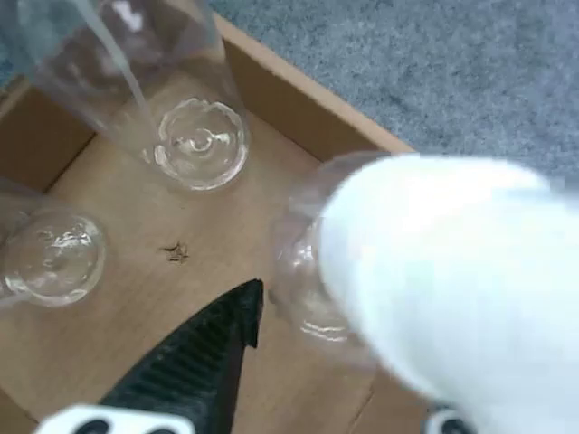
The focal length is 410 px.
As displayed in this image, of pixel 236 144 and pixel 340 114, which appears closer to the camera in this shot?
pixel 340 114

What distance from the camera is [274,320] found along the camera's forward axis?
6.04 inches

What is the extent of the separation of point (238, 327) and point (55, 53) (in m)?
0.073

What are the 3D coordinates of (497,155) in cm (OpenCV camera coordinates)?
(8.0, -2.5, 16.7)

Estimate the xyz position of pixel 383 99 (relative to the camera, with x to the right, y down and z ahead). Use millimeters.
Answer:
(35, -49, 171)

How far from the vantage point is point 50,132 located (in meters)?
0.149

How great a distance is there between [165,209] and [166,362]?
0.087 m

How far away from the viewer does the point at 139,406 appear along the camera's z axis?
0.075 metres

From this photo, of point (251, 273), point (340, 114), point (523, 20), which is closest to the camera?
point (340, 114)

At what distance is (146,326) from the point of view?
0.154 meters

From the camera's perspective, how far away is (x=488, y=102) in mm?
171

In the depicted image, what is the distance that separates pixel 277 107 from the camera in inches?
5.86

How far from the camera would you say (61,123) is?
0.498 ft

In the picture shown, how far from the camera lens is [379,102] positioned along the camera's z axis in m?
0.171

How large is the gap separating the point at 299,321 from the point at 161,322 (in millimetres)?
52

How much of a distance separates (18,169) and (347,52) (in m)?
0.135

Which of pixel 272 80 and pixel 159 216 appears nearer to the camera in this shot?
pixel 272 80

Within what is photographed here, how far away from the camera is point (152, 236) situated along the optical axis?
159 millimetres

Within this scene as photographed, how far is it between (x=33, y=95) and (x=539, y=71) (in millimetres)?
195

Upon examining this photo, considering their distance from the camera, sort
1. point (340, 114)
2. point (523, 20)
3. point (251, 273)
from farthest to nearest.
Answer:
point (523, 20) > point (251, 273) > point (340, 114)

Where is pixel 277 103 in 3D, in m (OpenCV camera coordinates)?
(-0.008, -0.041, 0.147)

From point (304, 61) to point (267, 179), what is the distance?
0.180 ft
